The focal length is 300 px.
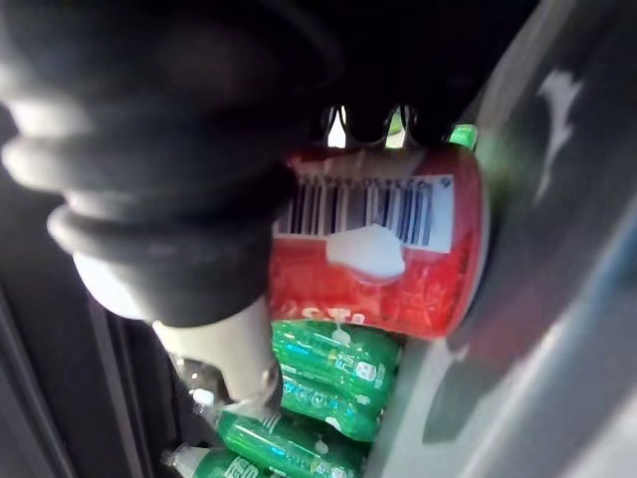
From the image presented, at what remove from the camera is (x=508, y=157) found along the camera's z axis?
101mm

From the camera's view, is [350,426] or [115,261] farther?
[350,426]

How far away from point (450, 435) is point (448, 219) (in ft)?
0.214

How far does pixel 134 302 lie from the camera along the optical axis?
0.217ft

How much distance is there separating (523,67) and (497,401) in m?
0.119

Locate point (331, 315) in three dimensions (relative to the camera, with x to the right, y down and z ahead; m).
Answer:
(0.007, 0.020, 0.092)

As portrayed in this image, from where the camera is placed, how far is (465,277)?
83mm

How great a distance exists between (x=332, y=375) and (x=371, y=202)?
20.1 centimetres

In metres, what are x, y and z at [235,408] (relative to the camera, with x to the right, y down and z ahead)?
(-0.023, 0.049, 0.093)

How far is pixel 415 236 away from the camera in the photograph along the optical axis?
84 millimetres

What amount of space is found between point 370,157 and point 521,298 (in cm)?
5.4

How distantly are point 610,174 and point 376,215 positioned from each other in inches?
1.90

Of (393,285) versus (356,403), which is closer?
(393,285)

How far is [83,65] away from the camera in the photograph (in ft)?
0.125

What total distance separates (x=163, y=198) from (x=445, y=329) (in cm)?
8.2

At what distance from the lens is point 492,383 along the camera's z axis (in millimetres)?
69

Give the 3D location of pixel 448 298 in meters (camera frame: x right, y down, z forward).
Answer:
(0.039, 0.013, 0.084)

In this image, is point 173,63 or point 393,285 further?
point 393,285

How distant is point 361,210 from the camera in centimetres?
8.6

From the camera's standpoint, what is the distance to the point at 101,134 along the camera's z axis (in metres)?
0.043

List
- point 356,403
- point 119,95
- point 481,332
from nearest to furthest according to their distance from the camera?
1. point 119,95
2. point 481,332
3. point 356,403

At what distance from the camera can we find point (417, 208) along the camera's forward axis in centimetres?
8.4

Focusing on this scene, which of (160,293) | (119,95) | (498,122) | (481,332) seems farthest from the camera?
(498,122)
